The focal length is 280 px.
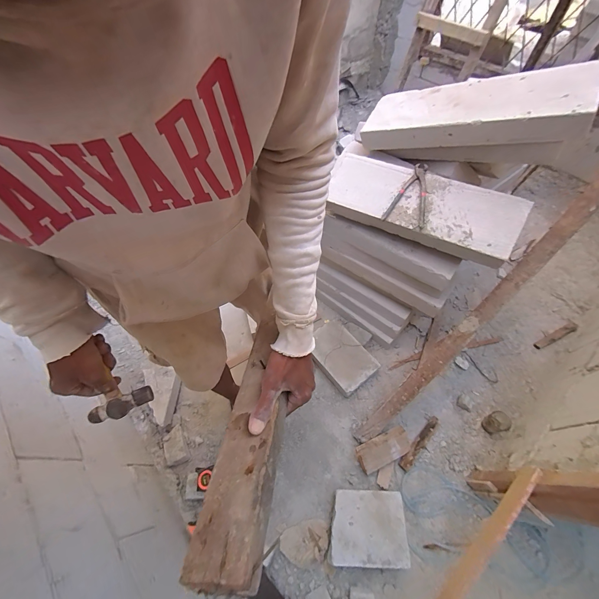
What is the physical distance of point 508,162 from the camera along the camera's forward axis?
0.882 meters

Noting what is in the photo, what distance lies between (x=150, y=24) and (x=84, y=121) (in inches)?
2.65

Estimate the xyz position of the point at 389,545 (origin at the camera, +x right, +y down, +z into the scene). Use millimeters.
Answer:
(290, 791, 902)

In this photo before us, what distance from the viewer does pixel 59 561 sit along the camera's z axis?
1.651 feet

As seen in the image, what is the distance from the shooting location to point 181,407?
4.018 ft

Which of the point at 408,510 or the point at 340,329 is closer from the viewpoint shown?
the point at 408,510

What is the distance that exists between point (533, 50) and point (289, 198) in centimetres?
251.3

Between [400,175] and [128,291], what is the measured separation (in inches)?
34.35

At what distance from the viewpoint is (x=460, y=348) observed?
0.960 meters

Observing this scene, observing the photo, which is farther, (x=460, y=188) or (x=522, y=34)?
(x=522, y=34)

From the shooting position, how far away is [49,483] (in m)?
0.599

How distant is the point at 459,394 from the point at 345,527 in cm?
70.3

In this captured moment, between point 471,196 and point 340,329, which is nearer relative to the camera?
point 471,196

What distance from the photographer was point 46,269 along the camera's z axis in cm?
39.1

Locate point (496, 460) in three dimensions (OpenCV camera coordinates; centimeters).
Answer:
(70.8, 57.7, 100.7)

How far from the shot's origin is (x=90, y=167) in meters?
0.197

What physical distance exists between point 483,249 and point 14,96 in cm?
93.2

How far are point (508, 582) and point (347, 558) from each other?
0.543 meters

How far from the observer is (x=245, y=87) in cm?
20.7

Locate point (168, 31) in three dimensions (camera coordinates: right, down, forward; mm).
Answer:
(-71, -145, 152)

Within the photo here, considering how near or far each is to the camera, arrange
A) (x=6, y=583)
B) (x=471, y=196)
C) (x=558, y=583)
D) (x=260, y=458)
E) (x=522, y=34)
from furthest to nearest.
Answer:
1. (x=522, y=34)
2. (x=558, y=583)
3. (x=471, y=196)
4. (x=6, y=583)
5. (x=260, y=458)

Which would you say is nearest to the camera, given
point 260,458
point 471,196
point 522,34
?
point 260,458

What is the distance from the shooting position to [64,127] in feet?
0.554
